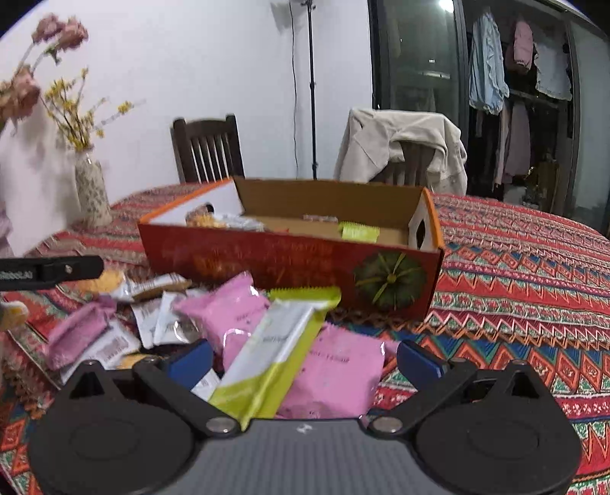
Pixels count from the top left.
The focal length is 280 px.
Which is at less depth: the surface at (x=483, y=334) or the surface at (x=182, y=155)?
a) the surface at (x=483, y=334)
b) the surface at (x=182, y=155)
a) the surface at (x=483, y=334)
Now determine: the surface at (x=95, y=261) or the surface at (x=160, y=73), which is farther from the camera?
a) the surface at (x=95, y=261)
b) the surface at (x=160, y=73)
b) the surface at (x=160, y=73)
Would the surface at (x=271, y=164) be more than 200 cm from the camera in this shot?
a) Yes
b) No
b) No
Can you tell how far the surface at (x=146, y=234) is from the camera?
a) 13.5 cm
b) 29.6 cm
b) 29.6 cm
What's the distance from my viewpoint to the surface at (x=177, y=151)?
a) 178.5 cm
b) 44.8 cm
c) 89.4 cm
c) 89.4 cm
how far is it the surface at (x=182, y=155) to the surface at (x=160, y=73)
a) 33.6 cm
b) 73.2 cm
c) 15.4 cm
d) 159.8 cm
a) 33.6 cm
